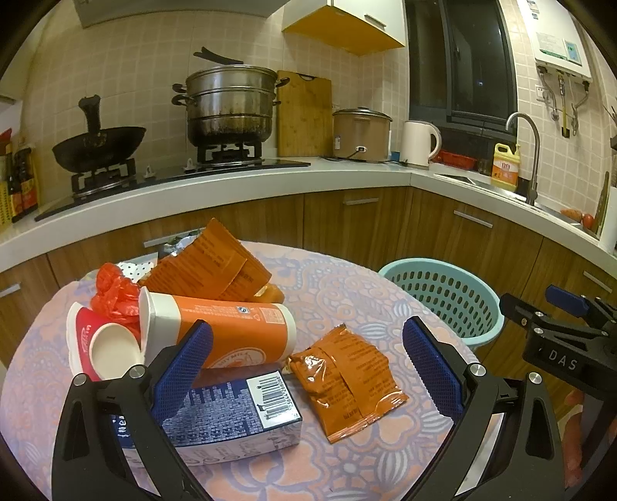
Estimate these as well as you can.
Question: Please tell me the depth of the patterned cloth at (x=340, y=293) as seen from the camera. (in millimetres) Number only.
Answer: 293

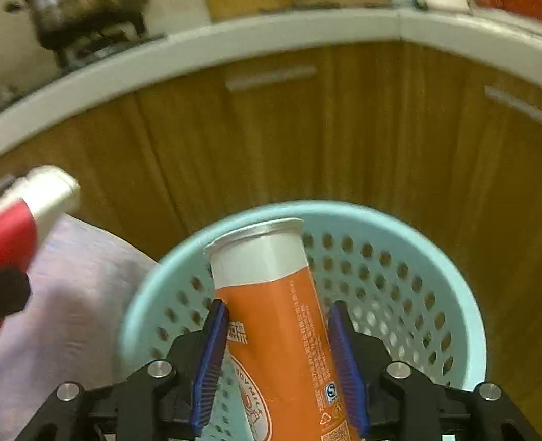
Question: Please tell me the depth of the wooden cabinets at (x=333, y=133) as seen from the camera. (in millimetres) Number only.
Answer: 546

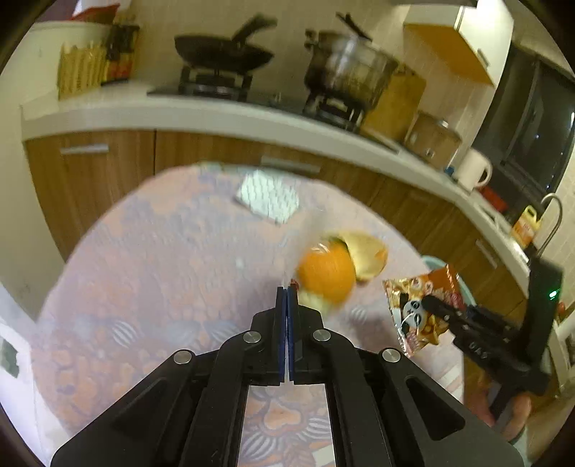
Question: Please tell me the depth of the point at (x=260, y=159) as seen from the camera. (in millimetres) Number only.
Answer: 448

